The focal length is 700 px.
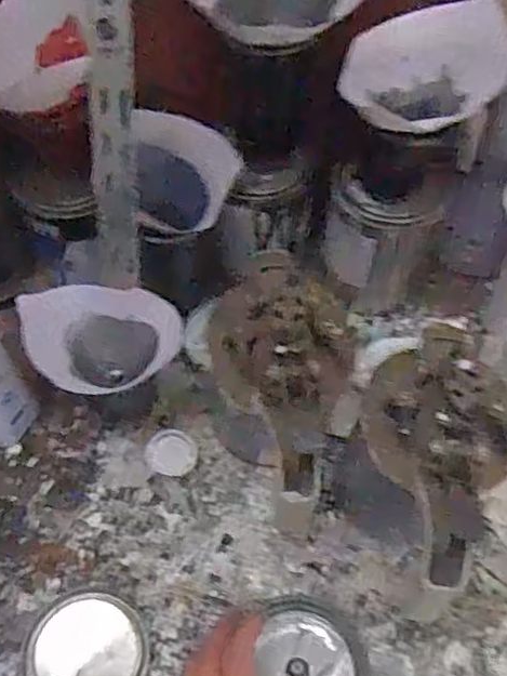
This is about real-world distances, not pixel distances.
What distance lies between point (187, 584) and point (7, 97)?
1.356 feet

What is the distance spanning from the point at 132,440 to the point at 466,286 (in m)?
0.358

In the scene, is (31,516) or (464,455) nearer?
(464,455)

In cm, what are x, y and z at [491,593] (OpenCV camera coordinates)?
(19.3, 20.7, 55.8)

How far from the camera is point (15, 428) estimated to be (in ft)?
2.013

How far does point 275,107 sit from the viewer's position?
60.1 cm

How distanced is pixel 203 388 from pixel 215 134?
22.1 cm

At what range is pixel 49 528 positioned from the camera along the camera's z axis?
582 mm

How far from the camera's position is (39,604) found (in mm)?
547

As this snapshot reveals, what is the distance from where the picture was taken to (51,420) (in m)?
0.637

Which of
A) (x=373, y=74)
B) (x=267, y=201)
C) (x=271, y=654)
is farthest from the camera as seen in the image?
(x=267, y=201)

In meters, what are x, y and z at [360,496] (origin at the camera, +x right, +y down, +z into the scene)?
(0.091, 0.136, 0.590)

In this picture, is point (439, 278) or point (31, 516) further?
point (439, 278)

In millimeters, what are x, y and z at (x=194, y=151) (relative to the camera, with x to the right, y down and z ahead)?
(-48, -149, 572)

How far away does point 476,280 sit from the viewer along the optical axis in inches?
27.37

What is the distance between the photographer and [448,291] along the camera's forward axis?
704 mm

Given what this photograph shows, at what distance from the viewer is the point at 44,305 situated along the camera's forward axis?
0.558m

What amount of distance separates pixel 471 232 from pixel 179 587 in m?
0.430

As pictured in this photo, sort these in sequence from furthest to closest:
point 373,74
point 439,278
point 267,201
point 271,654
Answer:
1. point 439,278
2. point 267,201
3. point 373,74
4. point 271,654

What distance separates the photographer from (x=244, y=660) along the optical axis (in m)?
0.451

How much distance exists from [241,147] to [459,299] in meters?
0.267

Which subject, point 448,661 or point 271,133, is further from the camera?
point 271,133

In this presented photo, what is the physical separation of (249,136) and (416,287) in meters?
0.231
